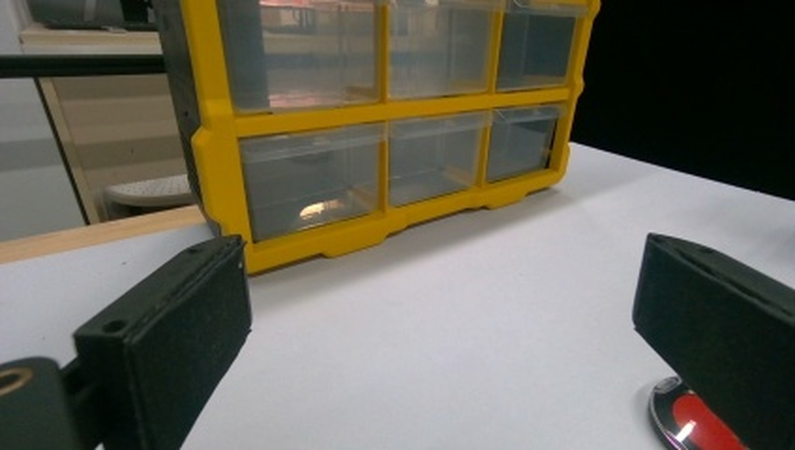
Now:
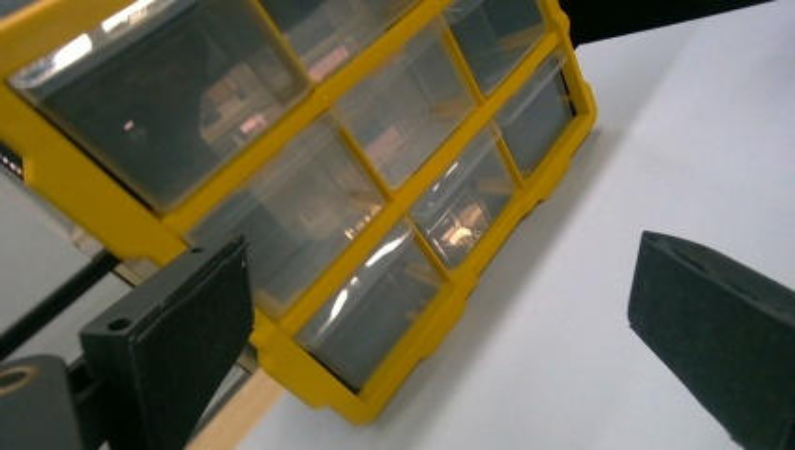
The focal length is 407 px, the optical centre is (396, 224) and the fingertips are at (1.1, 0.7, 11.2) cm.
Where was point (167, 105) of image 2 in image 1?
out of view
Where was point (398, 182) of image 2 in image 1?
[397, 96]
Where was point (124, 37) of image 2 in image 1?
out of view
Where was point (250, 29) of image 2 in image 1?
out of view
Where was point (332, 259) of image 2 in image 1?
[310, 106]
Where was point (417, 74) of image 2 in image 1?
[454, 28]
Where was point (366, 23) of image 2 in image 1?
out of view
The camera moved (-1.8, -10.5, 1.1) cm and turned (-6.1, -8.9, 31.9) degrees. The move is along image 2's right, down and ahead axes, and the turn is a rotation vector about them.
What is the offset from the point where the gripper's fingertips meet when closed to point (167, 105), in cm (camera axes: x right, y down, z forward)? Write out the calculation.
Match in image 1: out of view, so can't triangulate
Depth by eye ≈ 21.0 cm
Right of the camera = (x - centre x) * depth / focal length = (167 - 396) * 21.0 / 407 = -11.8 cm
Down from the camera = (y - centre y) * depth / focal length = (105 - 224) * 21.0 / 407 = -6.1 cm
From the fingertips = (right, down, depth) - fingertips = (-11.8, -6.1, 21.0) - (1.1, 0.7, 11.2) = (-12.9, -6.8, 9.8) cm
Between the fingers? no
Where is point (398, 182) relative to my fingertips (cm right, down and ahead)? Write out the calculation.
Match in image 1: (397, 96)
Lens distortion: small
With the camera's turn undone = (397, 96) rotated by (6.1, 8.9, -31.9) degrees = (376, 51)
Disparity in y = 51 - 182 = -131 px
Pixels from centre = 51 - 224 = -173 px
Depth = (focal length * move down - pixels from centre * move ahead) / disparity = (407 * (-10.5) - (-173) * 1.1) / (-131) = (-4273.5 - (-190.3)) / (-131) = -4083.2 / (-131) = 31.2 cm
Right of the camera = (x - centre x) * depth / focal length = (398 - 396) * 31.2 / 407 = 0.2 cm
Down from the camera = (y - centre y) * depth / focal length = (182 - 224) * 31.2 / 407 = -3.2 cm
From the fingertips = (right, down, depth) - fingertips = (0.2, -3.2, 31.2) - (1.1, 0.7, 11.2) = (-0.9, -3.9, 20.0) cm
Between the fingers? no
